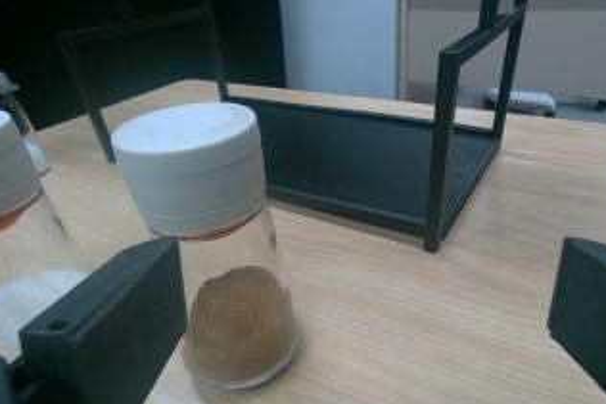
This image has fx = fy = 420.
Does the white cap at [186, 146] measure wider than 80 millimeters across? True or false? false
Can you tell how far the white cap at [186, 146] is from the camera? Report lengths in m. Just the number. 0.158
